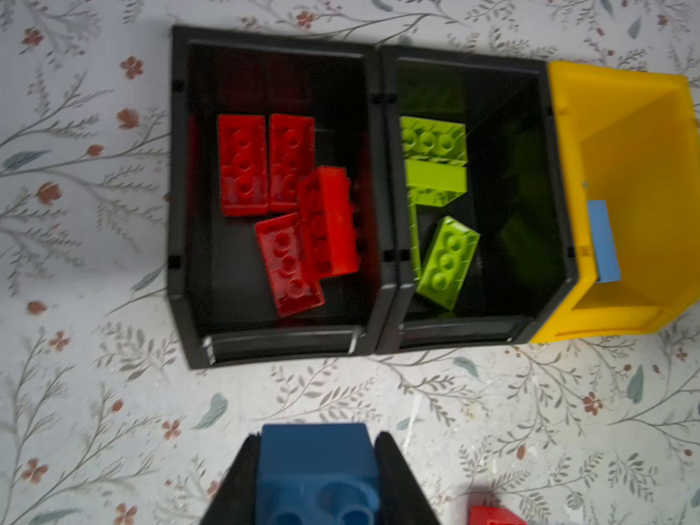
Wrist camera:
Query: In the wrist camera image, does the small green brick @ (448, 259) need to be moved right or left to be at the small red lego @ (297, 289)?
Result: Left.
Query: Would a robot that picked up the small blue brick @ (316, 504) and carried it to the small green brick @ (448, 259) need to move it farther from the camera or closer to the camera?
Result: Farther.
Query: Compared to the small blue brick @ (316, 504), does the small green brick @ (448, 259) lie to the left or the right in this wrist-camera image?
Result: Right.
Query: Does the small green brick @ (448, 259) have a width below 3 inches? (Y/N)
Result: Y.
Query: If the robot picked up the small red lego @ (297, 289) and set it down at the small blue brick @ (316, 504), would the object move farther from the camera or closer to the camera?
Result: Closer.
